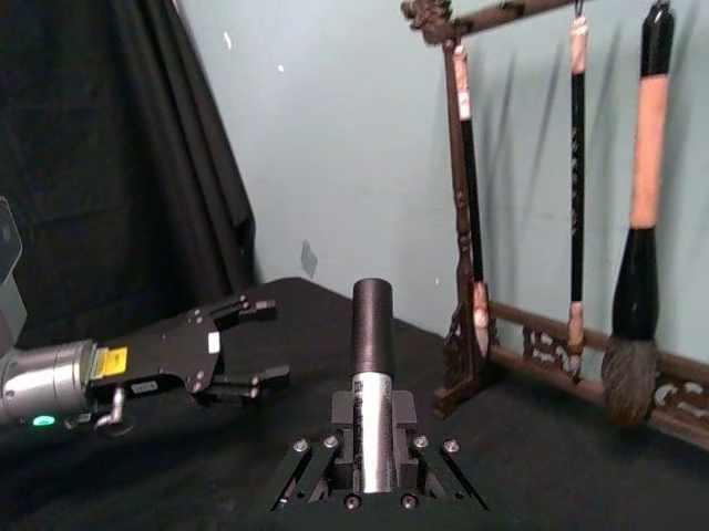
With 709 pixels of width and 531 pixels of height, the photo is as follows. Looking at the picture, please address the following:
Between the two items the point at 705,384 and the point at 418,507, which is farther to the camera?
the point at 705,384

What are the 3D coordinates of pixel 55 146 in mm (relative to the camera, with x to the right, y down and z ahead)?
(-535, -216, 782)

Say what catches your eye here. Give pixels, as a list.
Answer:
- water-based marker (373, 382)

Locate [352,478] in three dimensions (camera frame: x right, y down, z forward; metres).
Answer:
(0.000, 0.067, 0.136)

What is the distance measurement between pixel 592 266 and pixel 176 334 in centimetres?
34.5

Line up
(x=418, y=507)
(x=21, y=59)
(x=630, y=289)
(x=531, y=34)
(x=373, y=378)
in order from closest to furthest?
(x=418, y=507), (x=373, y=378), (x=630, y=289), (x=531, y=34), (x=21, y=59)

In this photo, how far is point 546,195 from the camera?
375 mm

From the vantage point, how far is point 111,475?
0.415 meters

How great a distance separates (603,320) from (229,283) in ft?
2.574

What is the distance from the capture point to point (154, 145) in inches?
34.55

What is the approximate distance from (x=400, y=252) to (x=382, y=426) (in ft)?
1.432

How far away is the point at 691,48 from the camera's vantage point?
0.262m

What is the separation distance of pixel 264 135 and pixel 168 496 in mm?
601

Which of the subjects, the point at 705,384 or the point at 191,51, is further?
the point at 191,51

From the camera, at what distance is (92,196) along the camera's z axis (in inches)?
32.64

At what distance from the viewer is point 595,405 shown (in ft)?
1.287

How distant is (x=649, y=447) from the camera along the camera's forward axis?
0.340 metres

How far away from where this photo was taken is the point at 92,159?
2.698 ft
